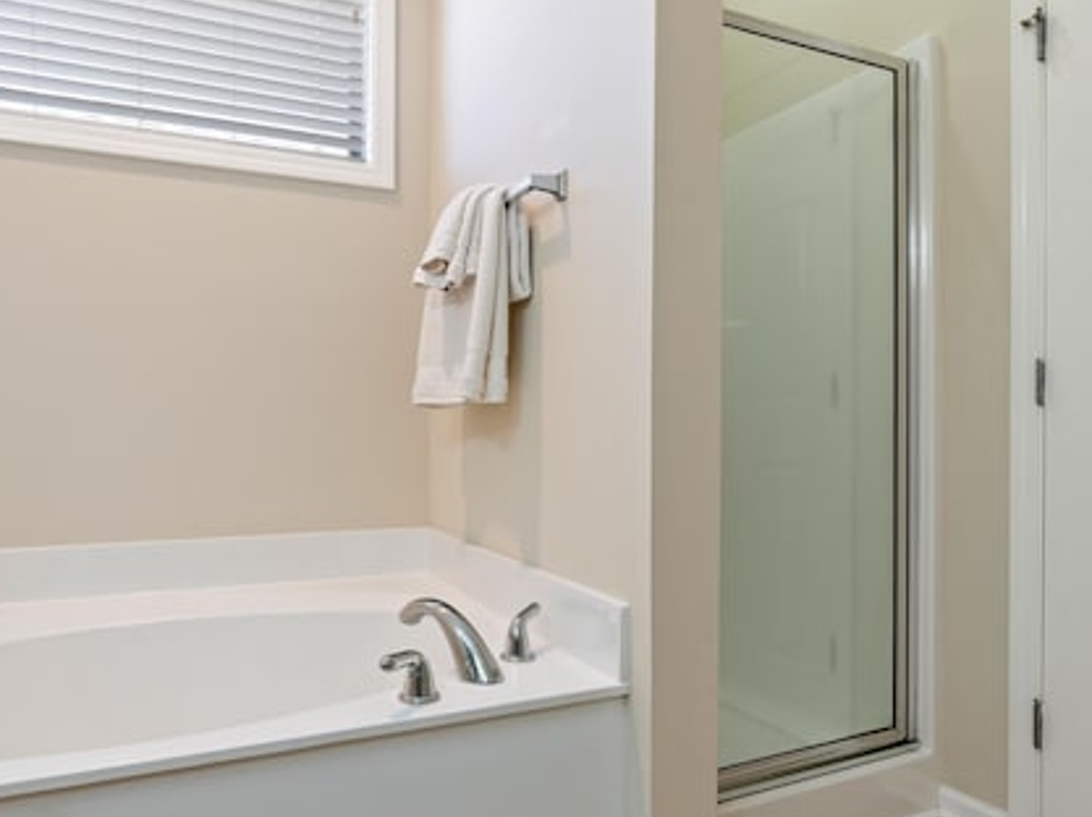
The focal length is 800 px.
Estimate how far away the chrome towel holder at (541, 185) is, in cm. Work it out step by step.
Endpoints: (505, 194), (568, 194)
Actual size ≈ 12.2 cm
Size in the image = 568 - 505 = 63 px
Depth = focal length × actual size / size in the image = 800 × 12.2 / 63 = 154.9 cm
